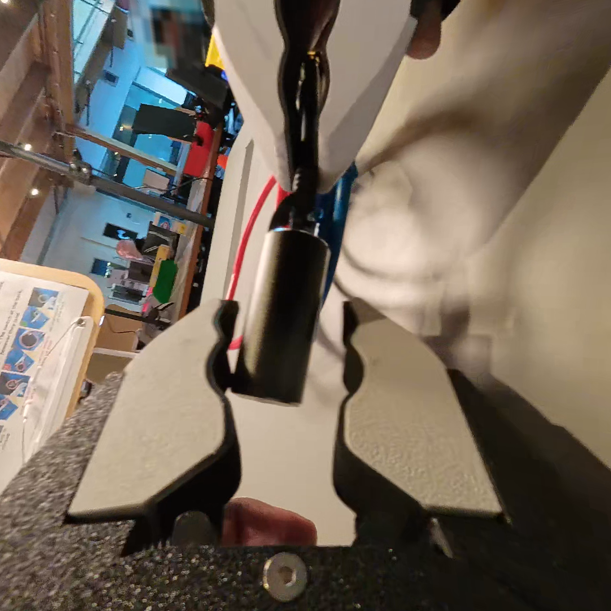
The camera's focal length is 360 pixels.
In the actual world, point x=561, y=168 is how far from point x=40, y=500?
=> 16.7 cm
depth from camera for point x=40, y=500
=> 5.8 cm
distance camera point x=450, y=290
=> 15.2 cm
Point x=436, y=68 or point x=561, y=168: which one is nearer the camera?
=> Point x=561, y=168
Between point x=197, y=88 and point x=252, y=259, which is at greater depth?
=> Point x=197, y=88
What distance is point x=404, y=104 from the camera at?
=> 22.7 cm
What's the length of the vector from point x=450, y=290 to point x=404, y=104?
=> 13.5 cm
